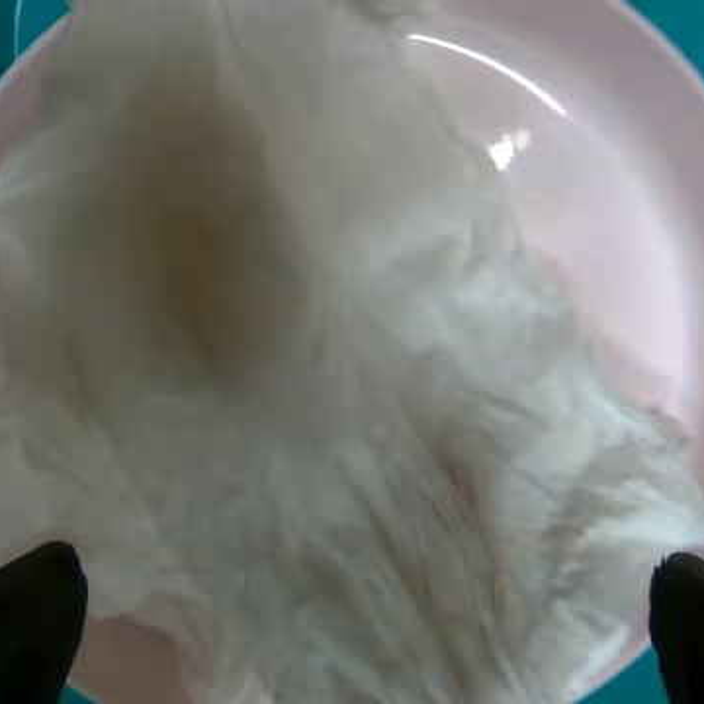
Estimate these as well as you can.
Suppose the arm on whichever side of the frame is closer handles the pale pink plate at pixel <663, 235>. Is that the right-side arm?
Yes.
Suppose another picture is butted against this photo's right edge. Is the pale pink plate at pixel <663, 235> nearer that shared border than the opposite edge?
Yes.
